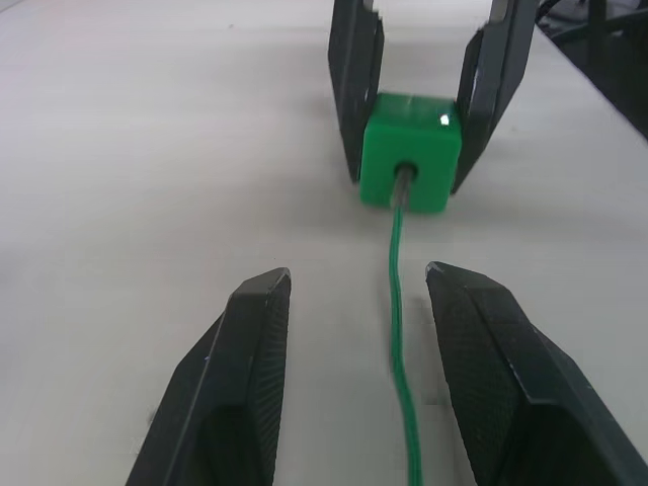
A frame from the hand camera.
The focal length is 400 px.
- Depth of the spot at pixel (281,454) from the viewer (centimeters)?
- 8.1 cm or so.
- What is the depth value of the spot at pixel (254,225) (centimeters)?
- Estimated at 13.1 cm.
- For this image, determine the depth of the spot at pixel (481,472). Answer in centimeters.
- That's 6.6 cm.
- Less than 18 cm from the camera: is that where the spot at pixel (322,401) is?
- yep
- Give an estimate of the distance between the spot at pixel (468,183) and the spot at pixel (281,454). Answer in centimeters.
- Around 10.6 cm, point to point.
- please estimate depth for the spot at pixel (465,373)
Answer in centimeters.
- Its depth is about 7.2 cm.
